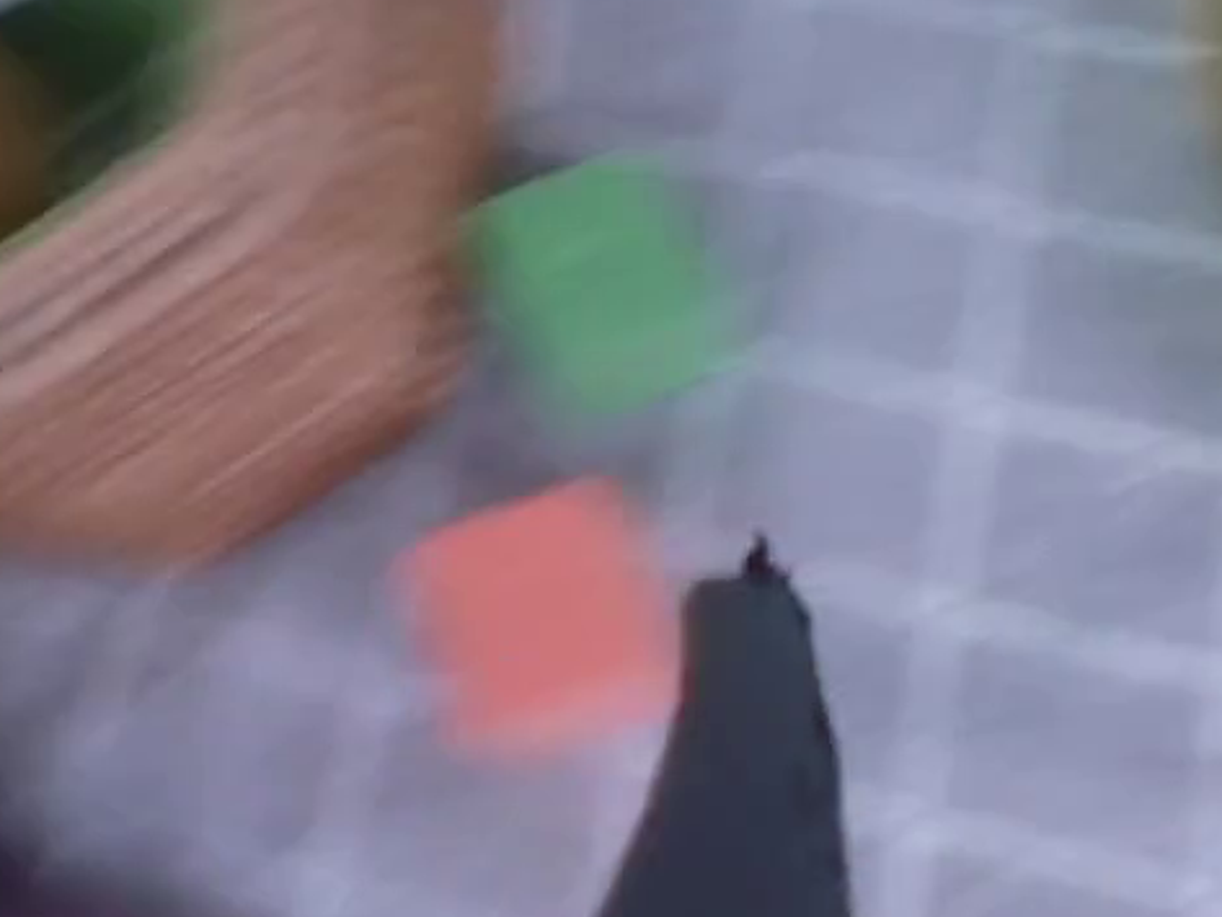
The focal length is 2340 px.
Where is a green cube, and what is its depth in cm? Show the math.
Pixel: (605, 295)
Edges: (556, 171), (648, 406)
Size in the image = sqrt((648 - 556)^2 + (406 - 171)^2) = 252 px
True size ≈ 4.8 cm
Distance = focal length * true size / size in the image = 2340 * 4.8 / 252 = 44.6 cm
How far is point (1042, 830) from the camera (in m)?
0.396
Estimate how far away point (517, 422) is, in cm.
43.4
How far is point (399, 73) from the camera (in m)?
0.373
